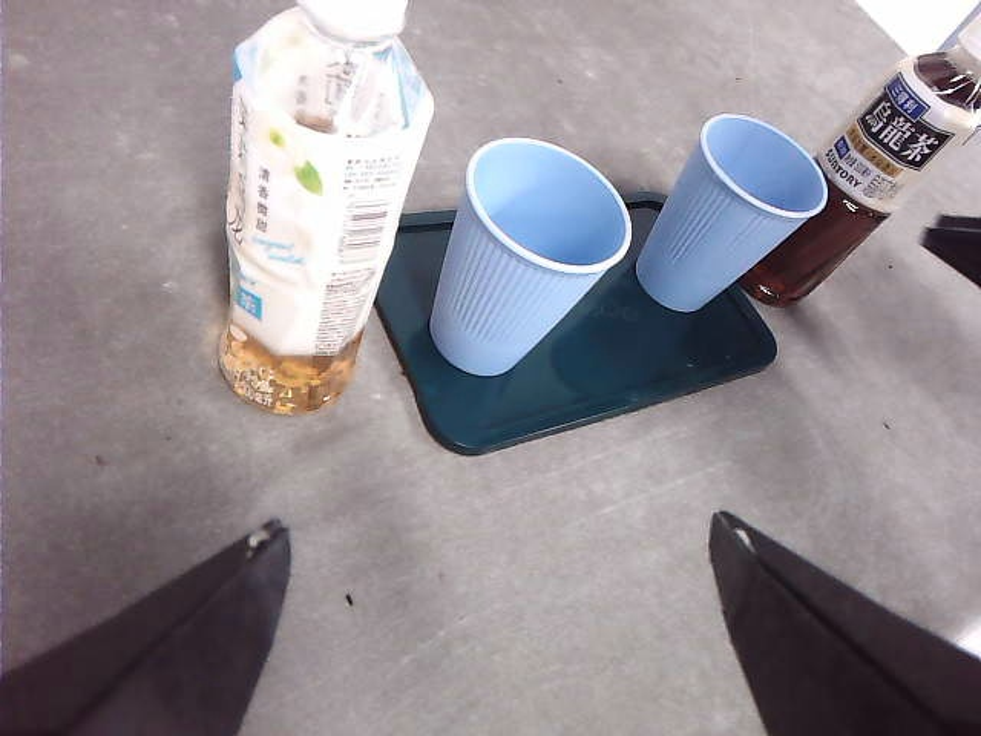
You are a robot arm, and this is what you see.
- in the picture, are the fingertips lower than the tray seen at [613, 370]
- yes
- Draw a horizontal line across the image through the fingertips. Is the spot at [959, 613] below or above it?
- below
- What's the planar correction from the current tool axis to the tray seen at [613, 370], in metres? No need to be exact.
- right by 0.07 metres, then down by 0.08 metres
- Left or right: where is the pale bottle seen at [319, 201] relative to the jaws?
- left
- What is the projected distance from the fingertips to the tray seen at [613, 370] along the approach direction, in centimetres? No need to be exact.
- 30 centimetres
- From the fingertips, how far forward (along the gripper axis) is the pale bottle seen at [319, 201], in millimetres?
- 129 millimetres
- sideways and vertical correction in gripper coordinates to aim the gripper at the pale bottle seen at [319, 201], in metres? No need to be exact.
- left by 0.06 metres, then up by 0.04 metres
